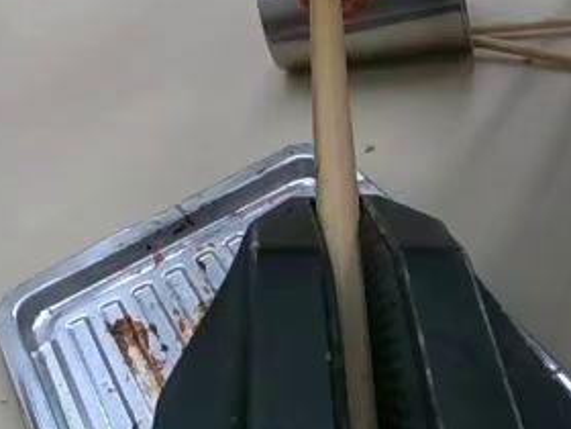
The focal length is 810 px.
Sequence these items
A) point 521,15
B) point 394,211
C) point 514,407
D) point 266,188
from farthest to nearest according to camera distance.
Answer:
point 521,15
point 266,188
point 394,211
point 514,407

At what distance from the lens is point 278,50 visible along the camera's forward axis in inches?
13.44

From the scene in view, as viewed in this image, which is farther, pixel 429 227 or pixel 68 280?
pixel 68 280

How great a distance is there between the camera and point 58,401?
9.75 inches

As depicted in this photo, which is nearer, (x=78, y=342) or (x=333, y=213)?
(x=333, y=213)

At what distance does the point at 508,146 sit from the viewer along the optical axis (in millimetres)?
294

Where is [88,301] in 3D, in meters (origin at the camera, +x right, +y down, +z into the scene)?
(-0.068, 0.029, 0.275)

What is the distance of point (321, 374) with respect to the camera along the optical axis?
65 mm

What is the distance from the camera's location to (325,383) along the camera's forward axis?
2.53 inches

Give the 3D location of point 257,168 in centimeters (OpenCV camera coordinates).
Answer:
(-1.1, -1.7, 29.4)

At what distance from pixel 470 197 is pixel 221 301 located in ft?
0.707

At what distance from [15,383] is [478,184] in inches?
6.61

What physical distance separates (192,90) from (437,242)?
291 mm

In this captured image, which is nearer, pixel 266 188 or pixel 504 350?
pixel 504 350

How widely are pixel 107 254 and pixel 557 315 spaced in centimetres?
14.9

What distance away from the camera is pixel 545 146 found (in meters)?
0.291

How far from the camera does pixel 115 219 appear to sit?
0.311 m

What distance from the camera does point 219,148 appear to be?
1.075 feet

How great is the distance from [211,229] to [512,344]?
223mm

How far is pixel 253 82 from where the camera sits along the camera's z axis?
13.91 inches

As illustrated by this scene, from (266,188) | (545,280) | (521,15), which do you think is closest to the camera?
(545,280)

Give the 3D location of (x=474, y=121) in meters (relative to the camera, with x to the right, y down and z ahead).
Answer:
(0.072, -0.036, 0.307)

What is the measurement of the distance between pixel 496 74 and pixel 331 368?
0.915 ft
